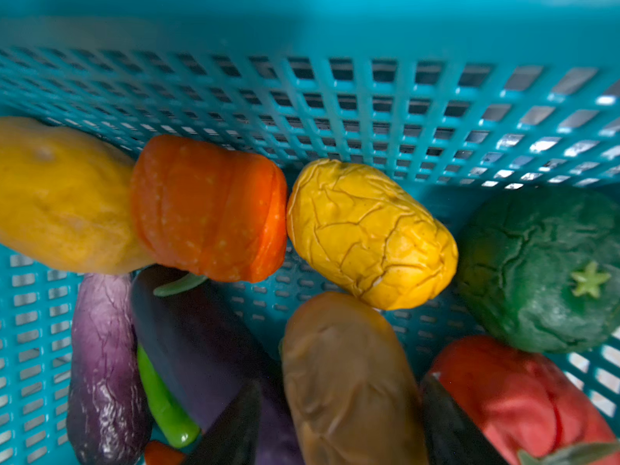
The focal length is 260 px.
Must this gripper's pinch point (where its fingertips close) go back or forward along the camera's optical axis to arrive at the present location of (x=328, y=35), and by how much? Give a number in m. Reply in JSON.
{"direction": "back", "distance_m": 0.033}

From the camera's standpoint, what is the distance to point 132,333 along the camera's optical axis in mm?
182

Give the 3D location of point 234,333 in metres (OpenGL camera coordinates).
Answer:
(-0.040, -0.052, -0.146)

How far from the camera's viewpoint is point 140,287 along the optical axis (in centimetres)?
15.7

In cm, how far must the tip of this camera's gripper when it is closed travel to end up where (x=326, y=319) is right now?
2.4

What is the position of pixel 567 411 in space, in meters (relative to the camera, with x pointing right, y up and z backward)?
(0.095, -0.062, -0.084)

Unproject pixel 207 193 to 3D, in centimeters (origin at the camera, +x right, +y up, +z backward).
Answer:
(-4.1, 1.5, -11.4)

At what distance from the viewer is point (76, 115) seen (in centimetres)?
13.1

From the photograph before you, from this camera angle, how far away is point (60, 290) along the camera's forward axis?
7.07 inches

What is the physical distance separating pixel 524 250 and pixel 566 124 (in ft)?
0.132

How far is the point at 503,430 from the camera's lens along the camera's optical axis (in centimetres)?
8.5

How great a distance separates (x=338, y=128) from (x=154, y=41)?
2.25 inches

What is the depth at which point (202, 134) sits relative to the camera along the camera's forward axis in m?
0.126

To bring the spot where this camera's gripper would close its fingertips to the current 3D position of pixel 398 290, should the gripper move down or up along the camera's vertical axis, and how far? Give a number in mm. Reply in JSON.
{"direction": "up", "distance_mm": 31}

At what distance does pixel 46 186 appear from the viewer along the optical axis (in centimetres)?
12.4

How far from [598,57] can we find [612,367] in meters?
0.126

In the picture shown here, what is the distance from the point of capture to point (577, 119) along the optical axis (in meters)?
0.066

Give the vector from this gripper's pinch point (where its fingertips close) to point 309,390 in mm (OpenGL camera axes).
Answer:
(-8, -1, -4)

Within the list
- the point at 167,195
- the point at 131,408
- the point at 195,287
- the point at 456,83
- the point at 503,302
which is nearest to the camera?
the point at 456,83

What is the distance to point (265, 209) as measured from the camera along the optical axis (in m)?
0.118

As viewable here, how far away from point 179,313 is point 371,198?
11.5 centimetres

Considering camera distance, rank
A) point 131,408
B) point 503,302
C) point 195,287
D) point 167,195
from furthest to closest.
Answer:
point 131,408
point 195,287
point 167,195
point 503,302

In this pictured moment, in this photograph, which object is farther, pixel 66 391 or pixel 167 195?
pixel 66 391

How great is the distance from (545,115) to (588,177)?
48 millimetres

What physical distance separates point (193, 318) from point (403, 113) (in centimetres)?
13.5

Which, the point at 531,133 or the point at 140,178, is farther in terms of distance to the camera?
the point at 140,178

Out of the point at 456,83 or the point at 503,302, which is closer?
the point at 456,83
